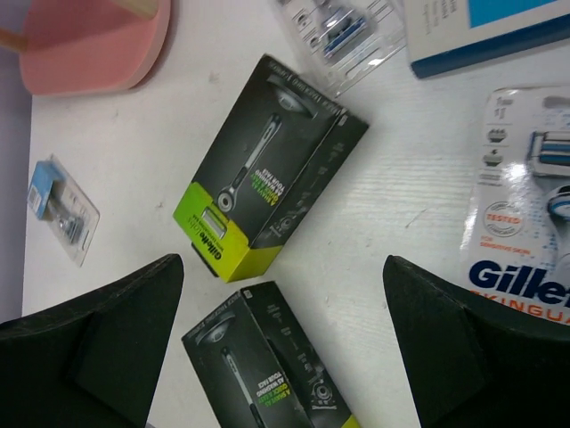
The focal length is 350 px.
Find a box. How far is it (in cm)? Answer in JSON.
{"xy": [262, 374], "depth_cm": 29.1}
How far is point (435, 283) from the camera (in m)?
0.10
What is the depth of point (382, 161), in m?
0.29
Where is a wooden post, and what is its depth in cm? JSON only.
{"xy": [16, 42], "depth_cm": 59.9}
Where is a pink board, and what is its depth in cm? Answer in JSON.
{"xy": [90, 46], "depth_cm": 49.8}
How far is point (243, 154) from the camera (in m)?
0.31
